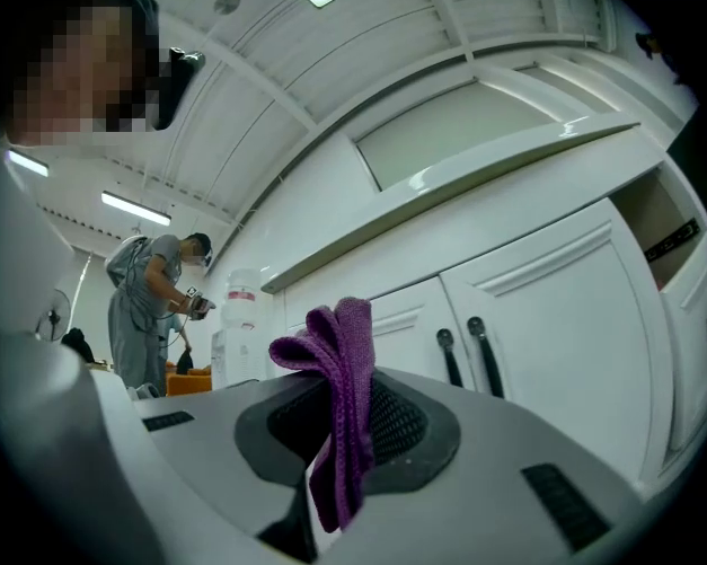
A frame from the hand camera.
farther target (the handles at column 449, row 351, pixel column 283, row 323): pixel column 283, row 323
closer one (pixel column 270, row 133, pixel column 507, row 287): pixel column 507, row 287
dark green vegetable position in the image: no dark green vegetable visible
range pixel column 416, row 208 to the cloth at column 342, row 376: 226 mm
